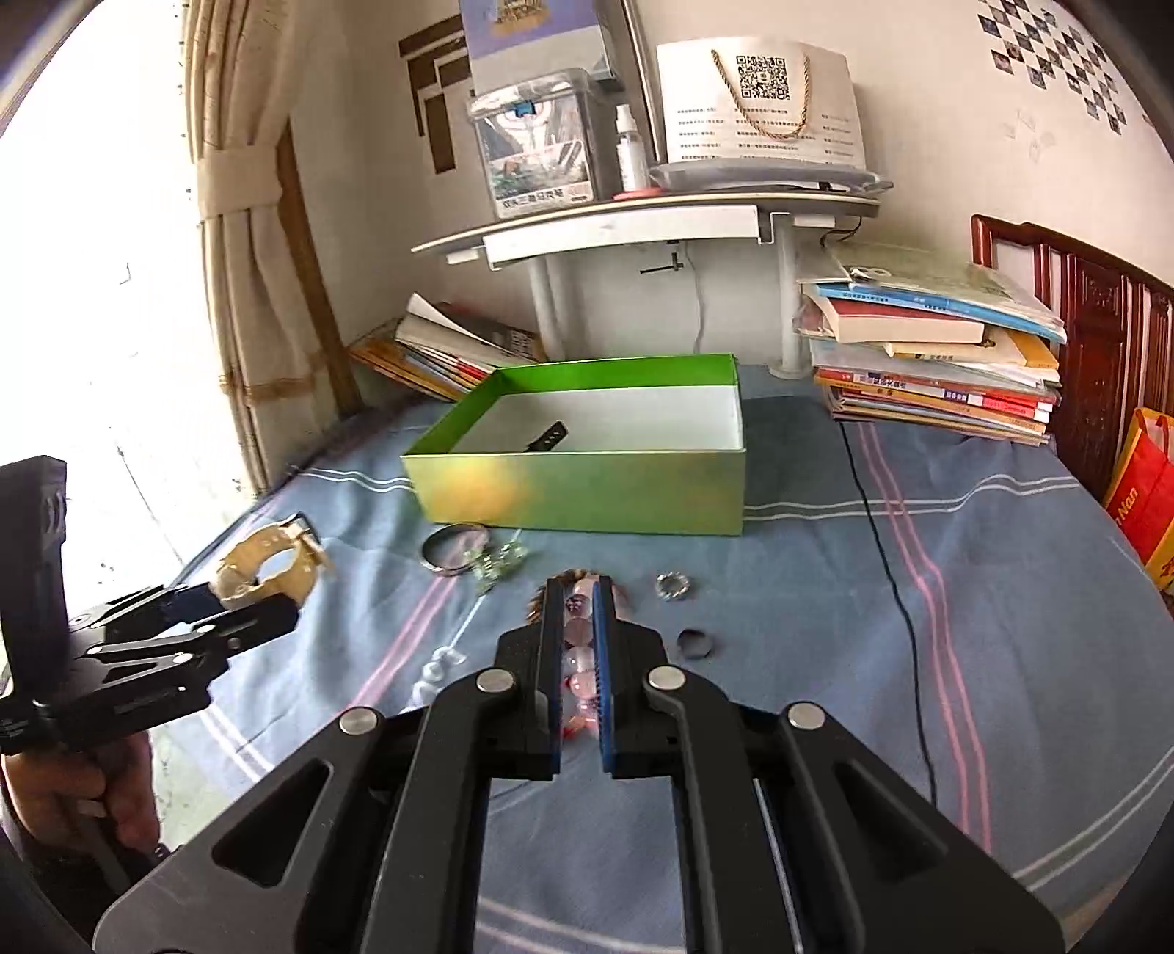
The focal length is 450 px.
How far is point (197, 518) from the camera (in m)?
0.49
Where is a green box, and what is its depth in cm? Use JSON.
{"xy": [587, 484], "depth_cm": 32.6}
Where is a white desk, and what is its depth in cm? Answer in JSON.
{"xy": [646, 220], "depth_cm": 32.5}
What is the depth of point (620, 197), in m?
0.39
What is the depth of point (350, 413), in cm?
63.4
